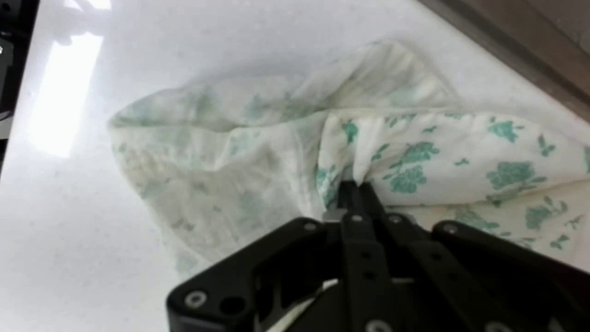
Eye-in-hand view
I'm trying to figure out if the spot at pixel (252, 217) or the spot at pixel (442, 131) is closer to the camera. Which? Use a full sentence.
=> Comparing how far the spot at pixel (252, 217) and the spot at pixel (442, 131) are from the camera, the nearer is the spot at pixel (442, 131).
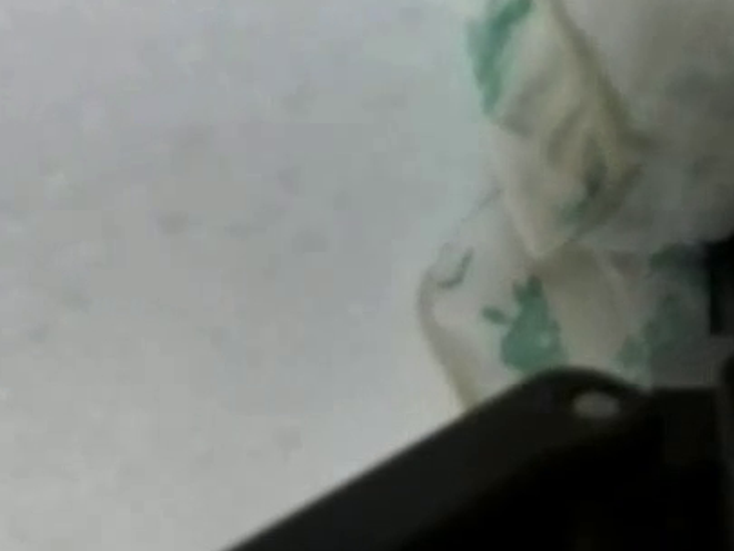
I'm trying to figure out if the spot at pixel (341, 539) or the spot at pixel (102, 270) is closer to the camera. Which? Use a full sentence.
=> Comparing how far the spot at pixel (341, 539) and the spot at pixel (102, 270) are from the camera, the nearer is the spot at pixel (341, 539).
